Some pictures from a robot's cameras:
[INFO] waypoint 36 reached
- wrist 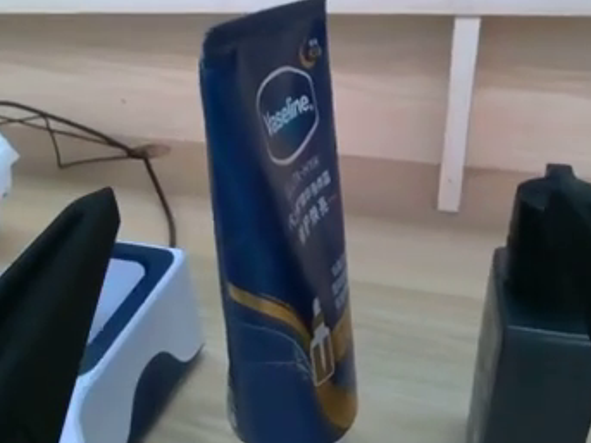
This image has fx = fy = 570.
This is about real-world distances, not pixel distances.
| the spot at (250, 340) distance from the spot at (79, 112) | 571 millimetres |
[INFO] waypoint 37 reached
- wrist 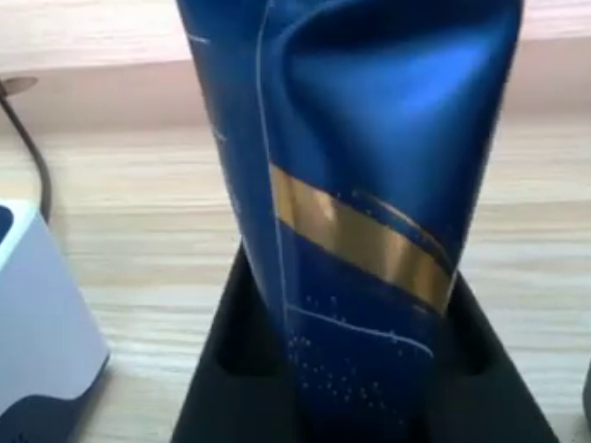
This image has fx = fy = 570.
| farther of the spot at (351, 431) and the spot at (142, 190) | the spot at (142, 190) |
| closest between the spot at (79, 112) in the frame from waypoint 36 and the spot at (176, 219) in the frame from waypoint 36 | the spot at (176, 219) in the frame from waypoint 36 |
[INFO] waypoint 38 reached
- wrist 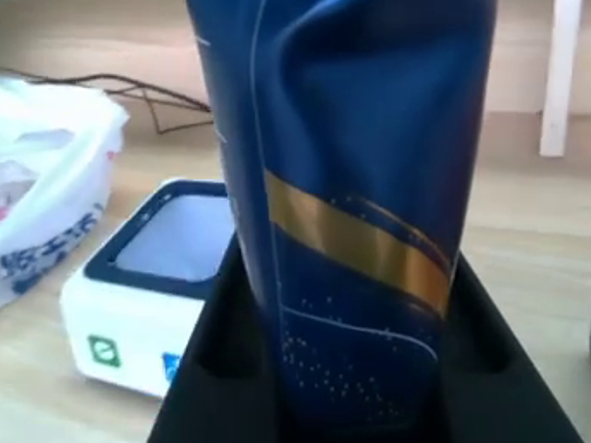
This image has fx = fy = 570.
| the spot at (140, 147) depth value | 608 millimetres |
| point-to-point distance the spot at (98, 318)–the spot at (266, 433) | 215 millimetres |
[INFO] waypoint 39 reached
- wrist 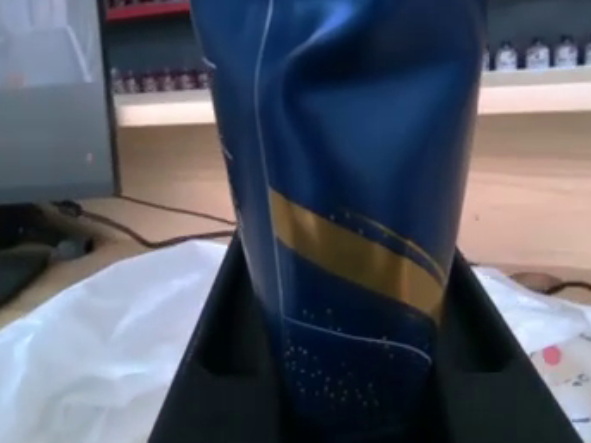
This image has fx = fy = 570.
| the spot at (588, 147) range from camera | 470 millimetres |
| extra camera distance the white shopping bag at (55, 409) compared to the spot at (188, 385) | 122 millimetres |
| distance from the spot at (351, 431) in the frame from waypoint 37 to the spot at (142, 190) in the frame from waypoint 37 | 239 millimetres |
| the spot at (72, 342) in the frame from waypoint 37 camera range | 166 millimetres |
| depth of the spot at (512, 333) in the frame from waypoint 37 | 187 millimetres |
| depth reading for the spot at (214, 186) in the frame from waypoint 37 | 288 millimetres |
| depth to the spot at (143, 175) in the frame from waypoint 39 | 623 millimetres |
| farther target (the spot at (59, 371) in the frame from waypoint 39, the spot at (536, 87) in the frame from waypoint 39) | the spot at (536, 87) in the frame from waypoint 39 |
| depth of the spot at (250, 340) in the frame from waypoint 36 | 192 millimetres |
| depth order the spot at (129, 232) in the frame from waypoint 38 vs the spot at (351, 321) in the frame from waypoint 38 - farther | the spot at (129, 232) in the frame from waypoint 38 |
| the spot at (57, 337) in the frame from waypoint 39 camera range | 200 millimetres |
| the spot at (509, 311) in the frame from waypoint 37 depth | 195 millimetres |
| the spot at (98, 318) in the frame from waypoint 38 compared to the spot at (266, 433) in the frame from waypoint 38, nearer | the spot at (266, 433) in the frame from waypoint 38 |
